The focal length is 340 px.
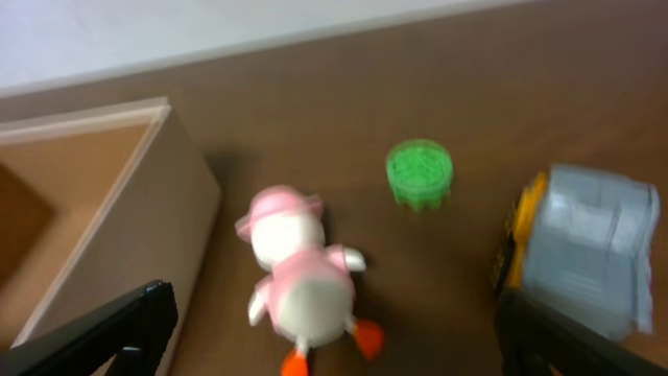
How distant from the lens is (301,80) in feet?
1.465

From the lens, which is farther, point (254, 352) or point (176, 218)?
point (176, 218)

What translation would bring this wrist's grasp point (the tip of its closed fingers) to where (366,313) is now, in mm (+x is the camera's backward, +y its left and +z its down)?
(-126, -24, 48)

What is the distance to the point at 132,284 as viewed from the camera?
189 millimetres

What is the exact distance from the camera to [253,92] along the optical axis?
44.7 cm

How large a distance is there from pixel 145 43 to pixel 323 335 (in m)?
0.561

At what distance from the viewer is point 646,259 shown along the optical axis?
150mm

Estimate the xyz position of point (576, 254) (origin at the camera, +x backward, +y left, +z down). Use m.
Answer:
(-0.159, -0.117, 0.032)

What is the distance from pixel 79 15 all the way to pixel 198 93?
246 millimetres

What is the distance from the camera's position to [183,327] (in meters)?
0.237

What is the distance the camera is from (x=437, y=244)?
24.6 cm

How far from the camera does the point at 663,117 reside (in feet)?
0.961

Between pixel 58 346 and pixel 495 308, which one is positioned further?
pixel 495 308

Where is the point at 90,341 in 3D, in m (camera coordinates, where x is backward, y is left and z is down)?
(-0.066, 0.048, 0.031)

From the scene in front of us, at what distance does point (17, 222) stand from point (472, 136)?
42.4 centimetres

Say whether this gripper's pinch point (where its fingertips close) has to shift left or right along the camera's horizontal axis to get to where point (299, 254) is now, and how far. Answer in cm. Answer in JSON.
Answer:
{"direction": "left", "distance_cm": 2.0}

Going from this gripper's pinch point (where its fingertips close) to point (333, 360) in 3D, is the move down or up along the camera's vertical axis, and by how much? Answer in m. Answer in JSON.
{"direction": "down", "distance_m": 0.071}

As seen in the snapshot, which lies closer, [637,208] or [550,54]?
[637,208]

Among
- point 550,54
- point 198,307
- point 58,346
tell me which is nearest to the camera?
point 58,346

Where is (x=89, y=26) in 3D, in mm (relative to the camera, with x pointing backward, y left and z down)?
(-529, 381, -252)

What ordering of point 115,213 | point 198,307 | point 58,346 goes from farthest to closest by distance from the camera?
point 198,307
point 115,213
point 58,346

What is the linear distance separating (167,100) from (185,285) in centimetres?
32.6

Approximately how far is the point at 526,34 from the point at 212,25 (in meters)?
0.452

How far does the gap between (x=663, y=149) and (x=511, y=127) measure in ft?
0.362

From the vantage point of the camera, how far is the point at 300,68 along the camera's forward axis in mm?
470

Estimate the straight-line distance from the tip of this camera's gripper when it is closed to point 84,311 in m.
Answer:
0.134

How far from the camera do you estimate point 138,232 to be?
202 mm
